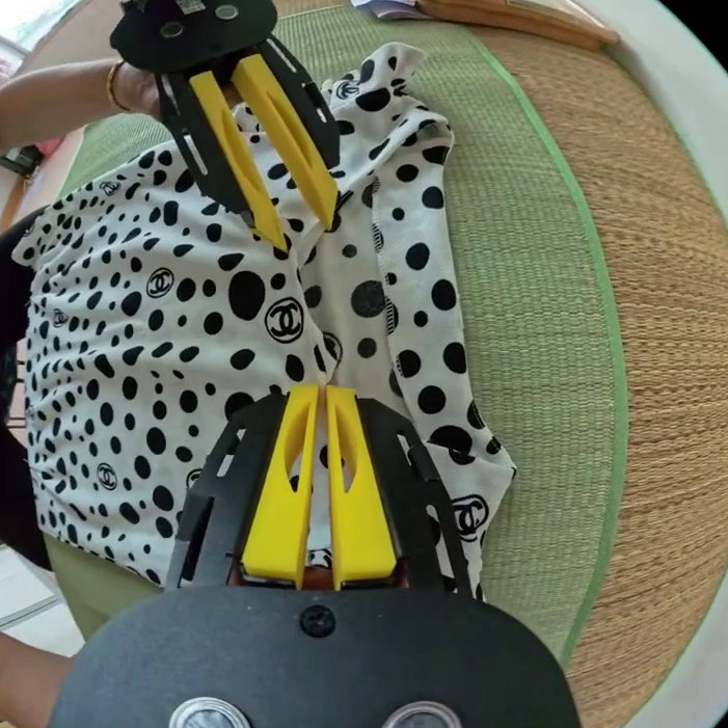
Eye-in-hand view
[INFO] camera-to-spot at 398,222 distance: 21.3 centimeters
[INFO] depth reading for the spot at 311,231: 22.0 centimeters
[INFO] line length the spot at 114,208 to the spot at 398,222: 36.5 centimeters
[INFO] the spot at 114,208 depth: 26.5 centimeters
